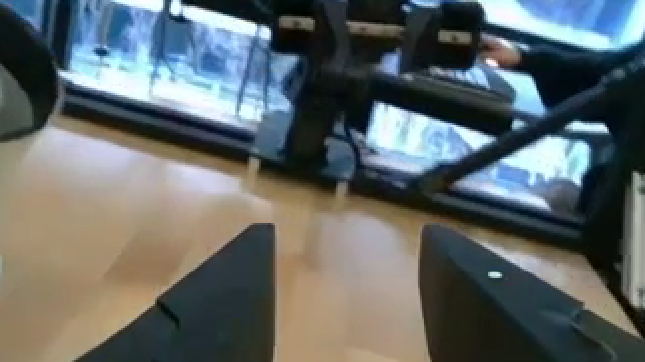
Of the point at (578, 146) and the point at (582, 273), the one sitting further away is the point at (578, 146).
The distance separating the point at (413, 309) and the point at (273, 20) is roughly 28.3 centimeters.
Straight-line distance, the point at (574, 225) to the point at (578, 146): 12.2 centimeters.
